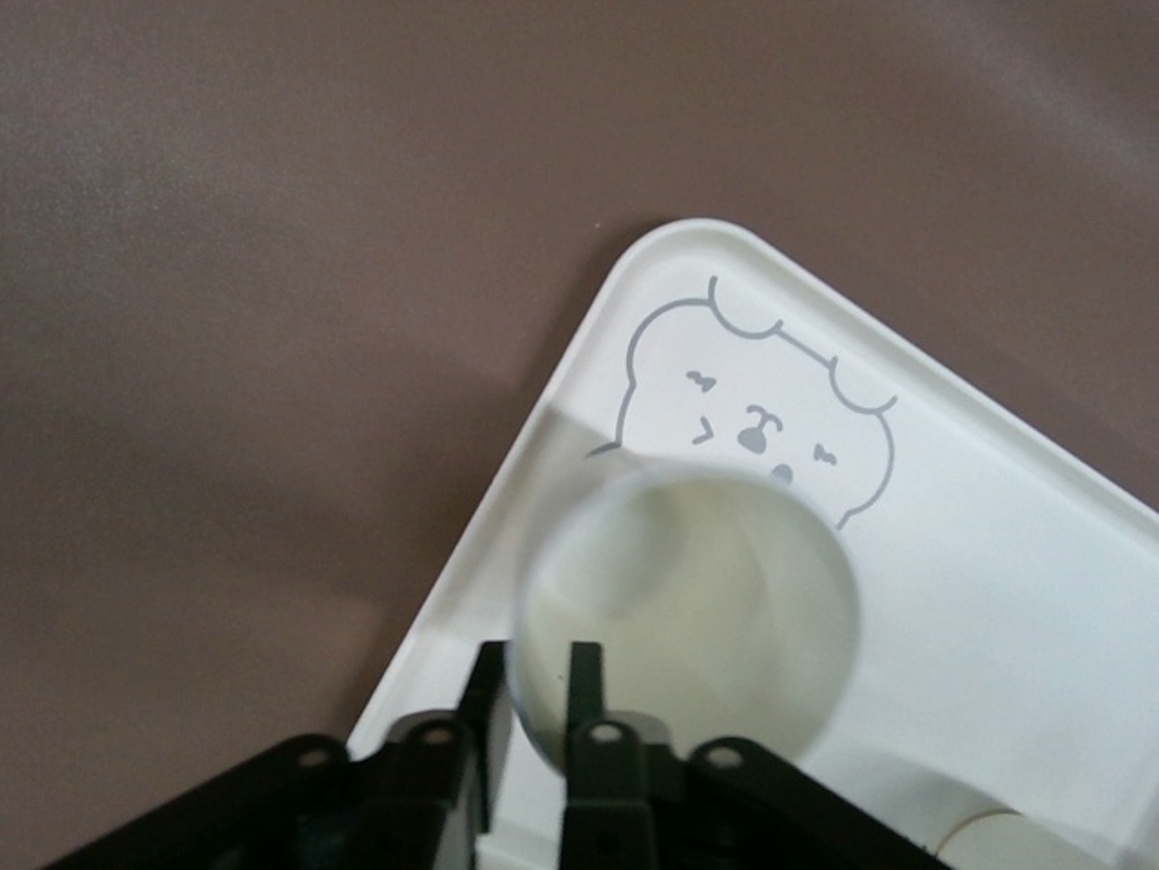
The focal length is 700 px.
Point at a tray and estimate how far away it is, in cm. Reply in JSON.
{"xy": [1007, 562], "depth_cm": 25.3}
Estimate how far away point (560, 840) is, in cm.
8.6
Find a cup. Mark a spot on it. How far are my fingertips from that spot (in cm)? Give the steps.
Where the fingertips would meet: pixel (541, 708), depth: about 16.4 cm
Cup: pixel (714, 588), depth: about 20.2 cm
Ahead = object depth - fingertip depth = 20.2 - 16.4 = 3.8 cm
Right of the fingertips: about 4.7 cm
Down from the fingertips: about -2.1 cm
Total distance = sqrt(ahead^2 + right^2 + down^2) = sqrt(3.8^2 + 4.7^2 + (-2.1)^2) = 6.4 cm
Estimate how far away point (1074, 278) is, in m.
0.249
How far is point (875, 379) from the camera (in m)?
0.233
